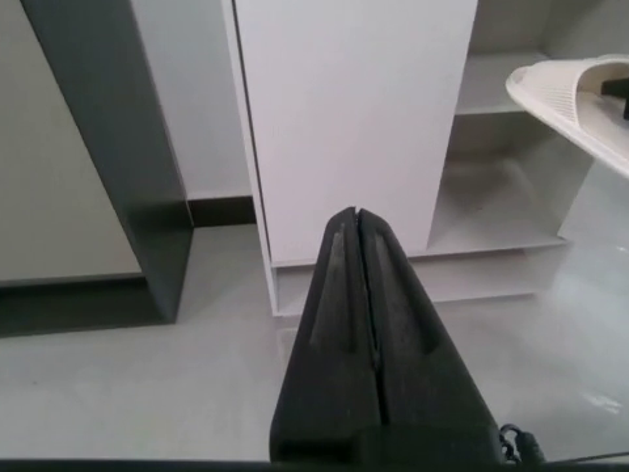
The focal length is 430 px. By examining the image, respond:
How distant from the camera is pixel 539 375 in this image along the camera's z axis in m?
0.573

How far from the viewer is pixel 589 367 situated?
1.900 feet

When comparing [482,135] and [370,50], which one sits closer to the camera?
[370,50]

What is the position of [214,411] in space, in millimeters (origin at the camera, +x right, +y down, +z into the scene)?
(-129, 226, 549)

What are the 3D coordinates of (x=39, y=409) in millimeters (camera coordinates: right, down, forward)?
(-357, 226, 555)

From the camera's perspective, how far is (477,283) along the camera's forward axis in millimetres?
651

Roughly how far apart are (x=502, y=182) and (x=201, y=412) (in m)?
0.552

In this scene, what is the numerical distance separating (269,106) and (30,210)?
11.79 inches

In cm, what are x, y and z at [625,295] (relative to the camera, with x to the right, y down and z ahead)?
(49.4, 9.5, 66.1)

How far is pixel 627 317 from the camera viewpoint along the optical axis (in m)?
0.634

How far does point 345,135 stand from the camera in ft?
1.501

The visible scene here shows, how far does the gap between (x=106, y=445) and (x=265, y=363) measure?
0.215m

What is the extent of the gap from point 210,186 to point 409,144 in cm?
40.2

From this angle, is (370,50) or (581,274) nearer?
(370,50)

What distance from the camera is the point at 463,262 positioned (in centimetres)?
67.4

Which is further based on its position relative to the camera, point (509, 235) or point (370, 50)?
point (509, 235)

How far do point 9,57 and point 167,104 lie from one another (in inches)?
10.99

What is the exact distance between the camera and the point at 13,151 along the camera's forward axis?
1.446 feet

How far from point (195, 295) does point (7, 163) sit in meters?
0.316

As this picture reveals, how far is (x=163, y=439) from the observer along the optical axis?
1.723 ft

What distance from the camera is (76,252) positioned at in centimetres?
53.1
